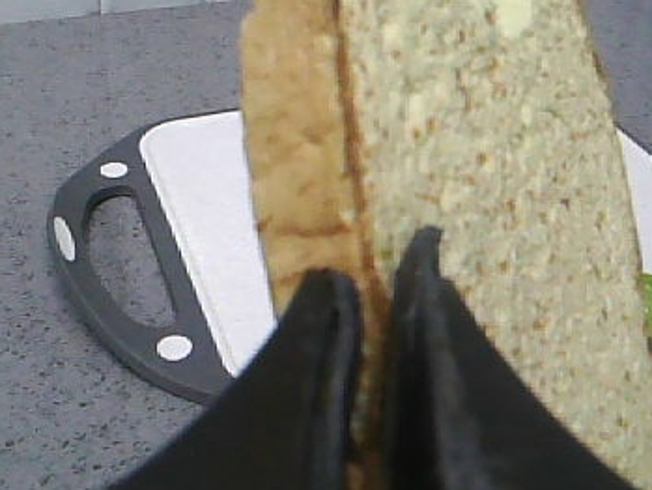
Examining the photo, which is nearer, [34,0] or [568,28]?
[568,28]

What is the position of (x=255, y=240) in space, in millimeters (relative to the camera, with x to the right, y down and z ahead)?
(-37, -3, 490)

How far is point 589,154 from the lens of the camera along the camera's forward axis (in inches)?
7.73

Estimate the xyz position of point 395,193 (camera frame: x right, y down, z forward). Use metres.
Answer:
(0.010, -0.007, 0.133)

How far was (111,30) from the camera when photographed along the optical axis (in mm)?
691

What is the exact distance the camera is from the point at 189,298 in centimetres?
45.3

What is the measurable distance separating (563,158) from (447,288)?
0.268 ft

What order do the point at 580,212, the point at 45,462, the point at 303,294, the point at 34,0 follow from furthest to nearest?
the point at 34,0
the point at 45,462
the point at 580,212
the point at 303,294

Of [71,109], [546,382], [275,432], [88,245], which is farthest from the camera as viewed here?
[71,109]

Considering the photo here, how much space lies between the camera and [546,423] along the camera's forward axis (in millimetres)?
88

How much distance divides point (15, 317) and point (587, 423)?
33.3 cm

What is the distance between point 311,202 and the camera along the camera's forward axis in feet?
0.42

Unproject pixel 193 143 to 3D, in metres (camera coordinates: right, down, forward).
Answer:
(-0.081, -0.062, 0.562)

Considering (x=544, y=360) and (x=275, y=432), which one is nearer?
(x=275, y=432)

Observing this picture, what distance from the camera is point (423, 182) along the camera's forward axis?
13.9cm

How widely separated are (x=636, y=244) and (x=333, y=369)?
0.13 metres

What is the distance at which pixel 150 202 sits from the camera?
512 mm

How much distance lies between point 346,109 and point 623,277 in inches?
3.94

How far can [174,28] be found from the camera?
27.50 inches

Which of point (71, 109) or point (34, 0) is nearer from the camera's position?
point (71, 109)

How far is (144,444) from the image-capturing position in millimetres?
401

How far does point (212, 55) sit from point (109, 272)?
246 millimetres
